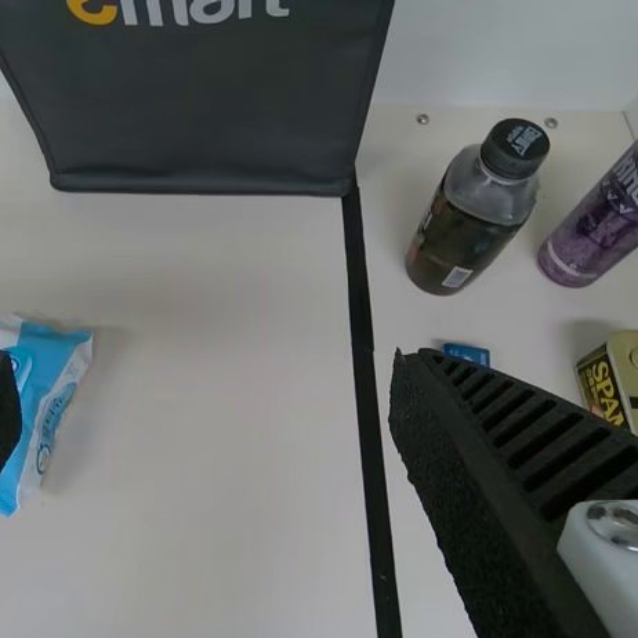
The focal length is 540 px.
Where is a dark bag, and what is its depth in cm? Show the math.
Pixel: (147, 95)
Opposite edges: (17, 98), (369, 98)
Span in the image = 369 - 17 = 352 px
Real span: about 29.0 cm
Depth = focal length * real span / span in the image = 540 * 29.0 / 352 = 44.5 cm
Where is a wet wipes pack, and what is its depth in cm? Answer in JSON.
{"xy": [51, 358], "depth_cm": 41.7}
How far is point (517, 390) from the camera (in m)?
0.091
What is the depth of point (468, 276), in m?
0.457
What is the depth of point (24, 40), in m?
0.393
